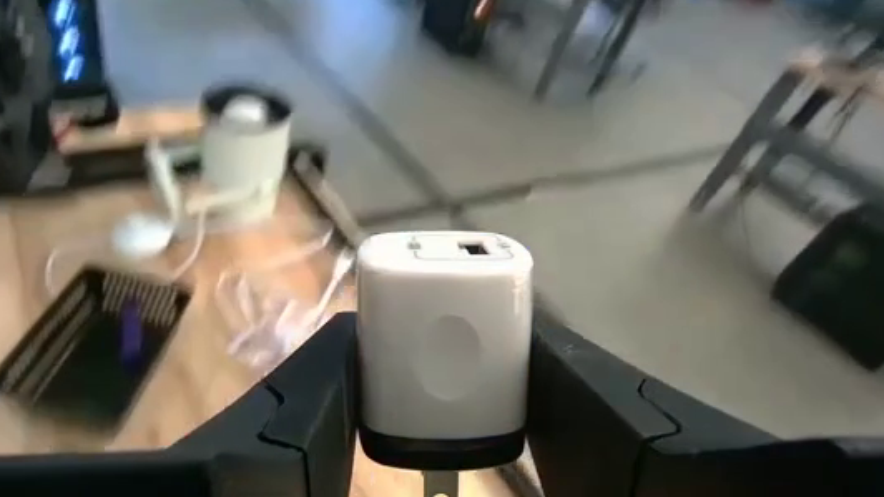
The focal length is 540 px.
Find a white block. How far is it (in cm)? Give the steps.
Location: (444, 339)
Endpoints: (359, 376), (529, 376)
Size in the image = 529 - 359 = 170 px
True size ≈ 2.7 cm
Distance = focal length × true size / size in the image = 540 × 2.7 / 170 = 8.6 cm
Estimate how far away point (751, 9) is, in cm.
509.6
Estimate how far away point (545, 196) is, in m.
2.57
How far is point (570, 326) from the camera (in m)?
1.99
